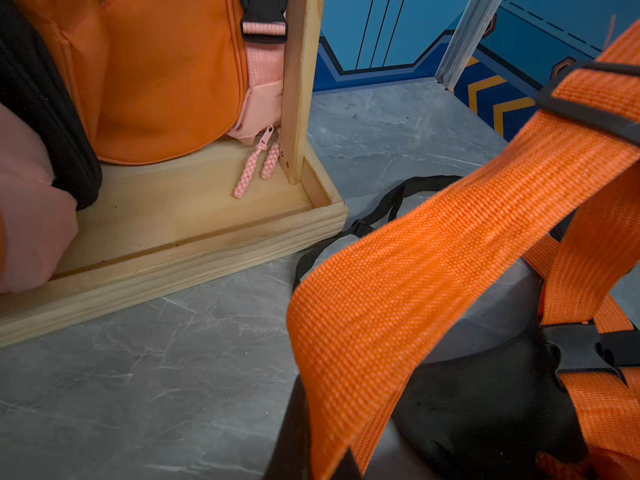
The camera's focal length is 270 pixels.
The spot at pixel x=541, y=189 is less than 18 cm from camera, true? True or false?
True.
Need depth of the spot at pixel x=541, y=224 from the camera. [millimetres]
Around 92 mm.
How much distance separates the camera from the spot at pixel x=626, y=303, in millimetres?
Around 370 mm.
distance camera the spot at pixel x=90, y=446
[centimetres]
Around 20.5 cm.
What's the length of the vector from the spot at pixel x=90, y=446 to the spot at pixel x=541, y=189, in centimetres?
Around 32.4 cm.
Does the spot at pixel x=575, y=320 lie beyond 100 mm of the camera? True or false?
True.
